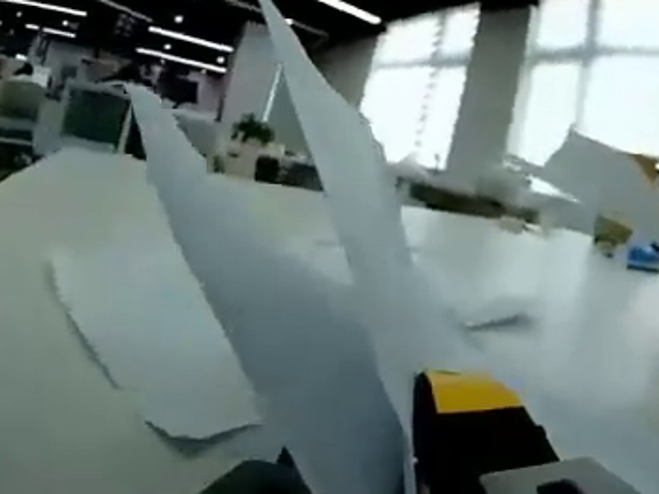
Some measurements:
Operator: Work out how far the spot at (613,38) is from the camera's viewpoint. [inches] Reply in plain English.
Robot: Along the camera's viewing axis, the spot at (613,38) is 79.6 in out.
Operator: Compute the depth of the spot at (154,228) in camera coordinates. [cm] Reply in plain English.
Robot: The spot at (154,228) lies at roughly 42.1 cm from the camera.
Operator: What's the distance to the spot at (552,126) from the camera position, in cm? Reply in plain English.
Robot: The distance between the lens and the spot at (552,126) is 252.9 cm.
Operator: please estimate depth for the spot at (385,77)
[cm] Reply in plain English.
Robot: The distance from the camera to the spot at (385,77) is 440.6 cm.
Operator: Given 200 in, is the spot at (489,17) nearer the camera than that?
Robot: Yes
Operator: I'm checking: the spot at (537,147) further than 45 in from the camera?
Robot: Yes
